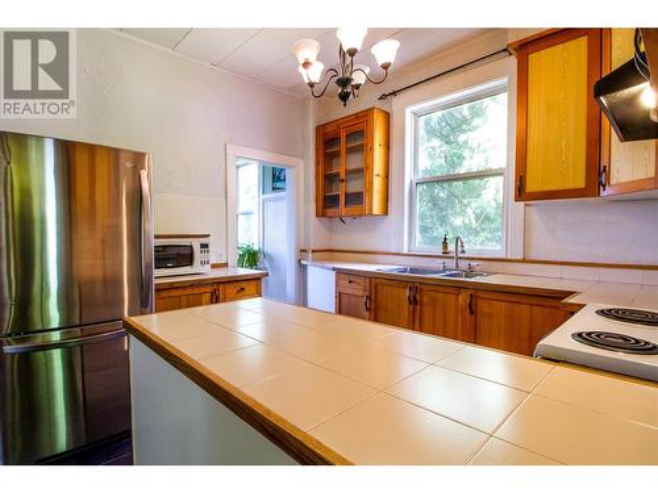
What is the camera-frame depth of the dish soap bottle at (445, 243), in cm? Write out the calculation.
Edges: (445, 234), (447, 254)
Real size across the view ~ 17.9 cm
Size in pixels = sqrt((447 - 445)**2 + (254 - 234)**2) = 20 px
Focal length ~ 330 px
Depth = focal length * real size / size in pixels = 330 * 17.9 / 20 = 295.3 cm
